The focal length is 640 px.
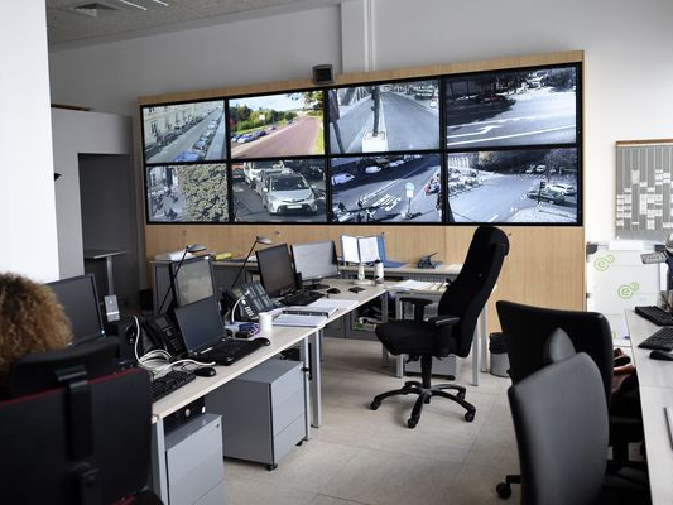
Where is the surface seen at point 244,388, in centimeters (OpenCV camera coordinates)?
(-48, 71, 337)

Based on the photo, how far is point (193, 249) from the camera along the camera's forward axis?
3.85 m

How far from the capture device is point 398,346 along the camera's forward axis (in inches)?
162

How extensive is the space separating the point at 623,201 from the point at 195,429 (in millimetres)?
4512

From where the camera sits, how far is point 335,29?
22.0ft

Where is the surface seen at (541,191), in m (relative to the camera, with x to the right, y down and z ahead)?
(1.84, -0.55, 5.82)

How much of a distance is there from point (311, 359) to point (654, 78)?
3.94m

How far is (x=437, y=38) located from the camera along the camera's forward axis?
6.28 m

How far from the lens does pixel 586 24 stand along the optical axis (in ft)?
18.8

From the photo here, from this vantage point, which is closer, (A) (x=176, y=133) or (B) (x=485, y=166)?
(B) (x=485, y=166)

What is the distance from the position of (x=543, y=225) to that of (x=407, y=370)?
6.33 feet

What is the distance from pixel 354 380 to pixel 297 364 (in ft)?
4.52

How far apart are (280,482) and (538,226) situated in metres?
3.61

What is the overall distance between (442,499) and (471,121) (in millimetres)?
3833

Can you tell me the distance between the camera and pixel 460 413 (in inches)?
165

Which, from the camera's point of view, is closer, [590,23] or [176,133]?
[590,23]

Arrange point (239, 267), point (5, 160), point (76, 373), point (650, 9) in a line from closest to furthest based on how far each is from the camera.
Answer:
point (76, 373) → point (5, 160) → point (650, 9) → point (239, 267)

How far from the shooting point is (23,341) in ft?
5.51

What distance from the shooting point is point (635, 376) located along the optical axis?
9.29 feet

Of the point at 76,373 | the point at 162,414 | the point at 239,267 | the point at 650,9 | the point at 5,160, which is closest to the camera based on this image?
the point at 76,373

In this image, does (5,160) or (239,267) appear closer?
(5,160)

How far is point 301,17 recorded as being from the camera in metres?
6.82

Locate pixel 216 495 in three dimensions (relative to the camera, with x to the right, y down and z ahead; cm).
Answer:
(-53, 108, 284)
